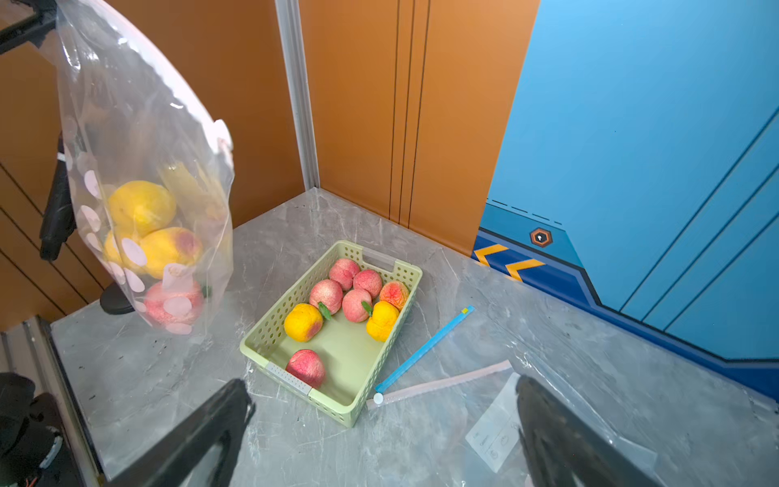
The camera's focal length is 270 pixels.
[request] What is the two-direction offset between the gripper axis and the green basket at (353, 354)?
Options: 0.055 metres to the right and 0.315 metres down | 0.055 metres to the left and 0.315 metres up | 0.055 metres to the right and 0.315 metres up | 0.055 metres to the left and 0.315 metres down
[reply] 0.055 metres to the left and 0.315 metres down
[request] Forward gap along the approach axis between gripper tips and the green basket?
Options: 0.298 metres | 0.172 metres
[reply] 0.298 metres
